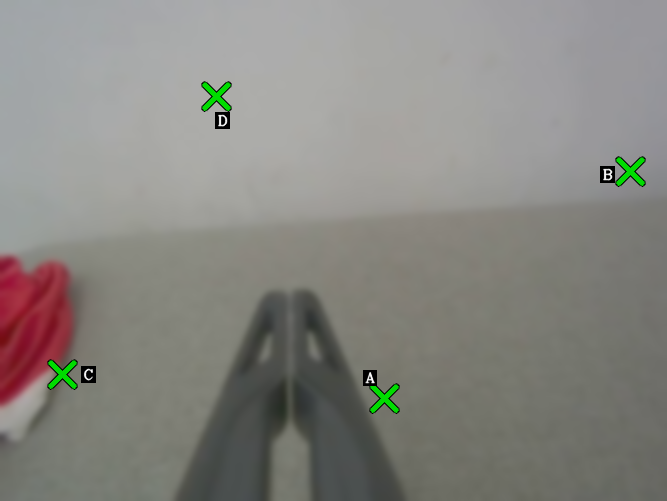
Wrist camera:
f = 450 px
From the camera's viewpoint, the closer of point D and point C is point C.
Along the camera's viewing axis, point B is 630 mm out.
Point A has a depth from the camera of 259 mm.
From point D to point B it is 556 mm.
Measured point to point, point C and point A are 208 mm apart.
